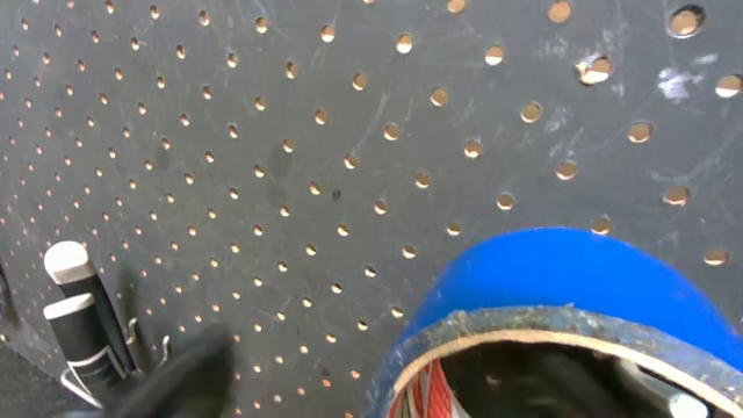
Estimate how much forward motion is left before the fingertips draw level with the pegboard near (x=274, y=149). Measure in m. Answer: About 0.063 m
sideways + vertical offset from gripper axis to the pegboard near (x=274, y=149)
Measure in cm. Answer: Left by 3.7 cm and up by 2.7 cm
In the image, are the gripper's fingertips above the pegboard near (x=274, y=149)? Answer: No
